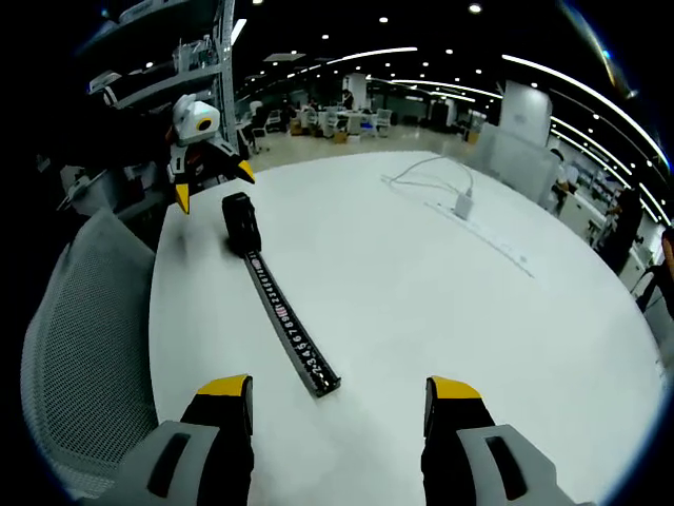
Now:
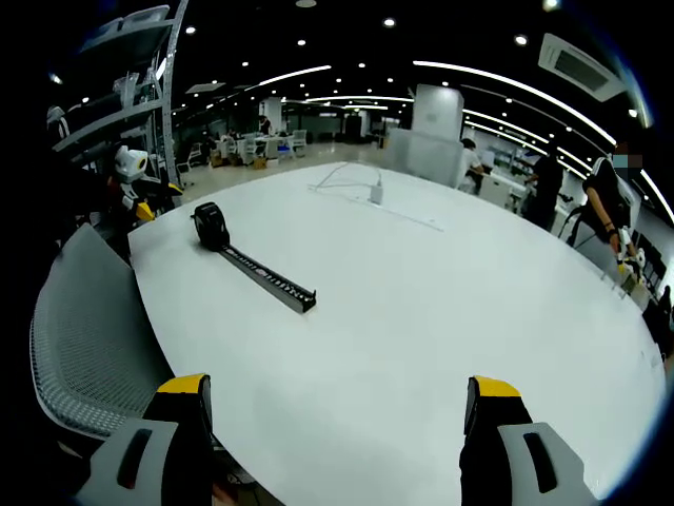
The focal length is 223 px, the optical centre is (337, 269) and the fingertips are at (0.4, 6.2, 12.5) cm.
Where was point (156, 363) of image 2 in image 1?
[146, 399]
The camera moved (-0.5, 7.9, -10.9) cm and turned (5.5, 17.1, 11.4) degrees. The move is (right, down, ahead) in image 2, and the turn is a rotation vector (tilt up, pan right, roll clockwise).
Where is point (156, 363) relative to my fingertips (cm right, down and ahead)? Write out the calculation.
Match in image 1: (146, 399)
Lens distortion: too large to triangulate
Estimated depth ≈ 19.1 cm
Right of the camera ≈ -22.5 cm
Down from the camera ≈ 11.6 cm
From the fingertips = (right, down, depth) - fingertips = (-22.5, 11.6, 19.1) - (0.4, 6.2, 12.5) = (-22.9, 5.4, 6.6) cm
Between the fingers? no
